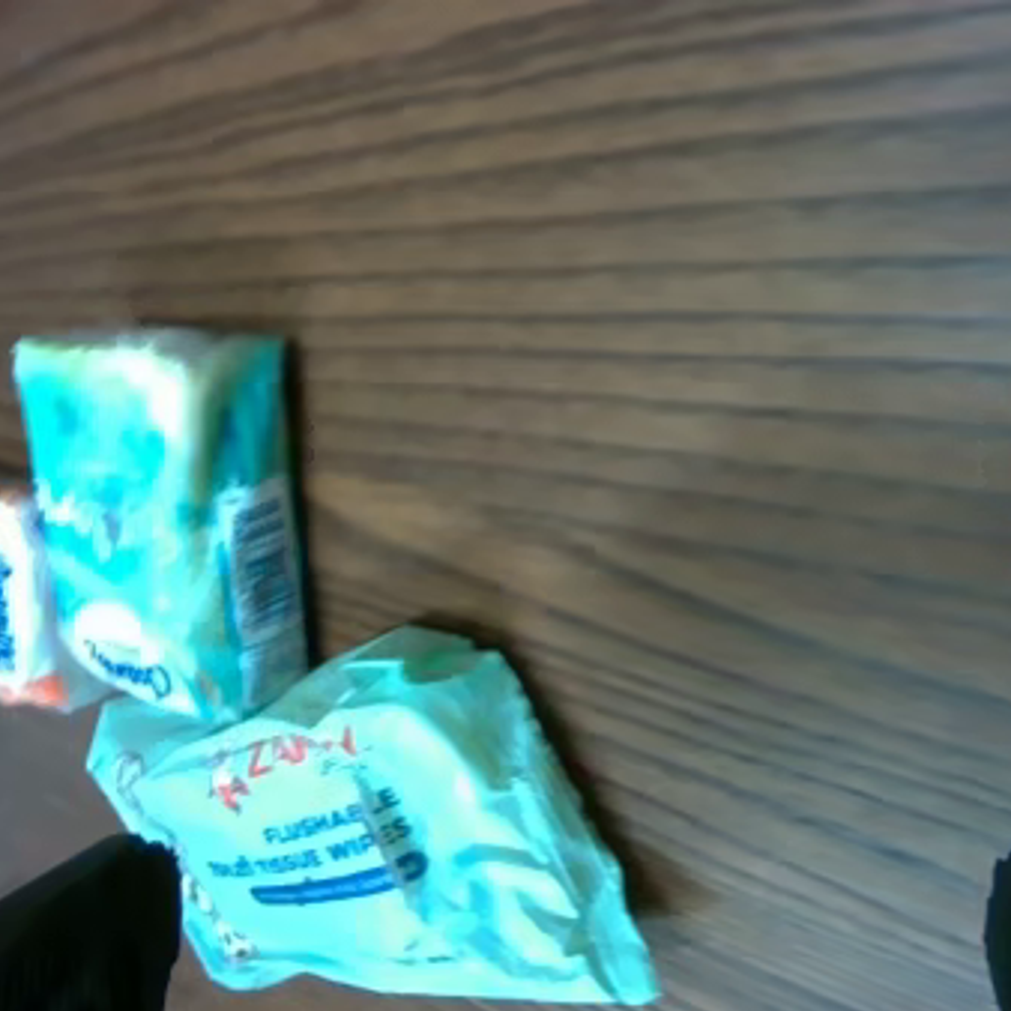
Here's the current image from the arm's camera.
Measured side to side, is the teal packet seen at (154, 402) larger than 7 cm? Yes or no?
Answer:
no
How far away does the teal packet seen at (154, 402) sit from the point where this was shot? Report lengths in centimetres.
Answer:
17.1 cm
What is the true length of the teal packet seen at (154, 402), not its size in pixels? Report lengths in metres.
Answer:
0.073 m
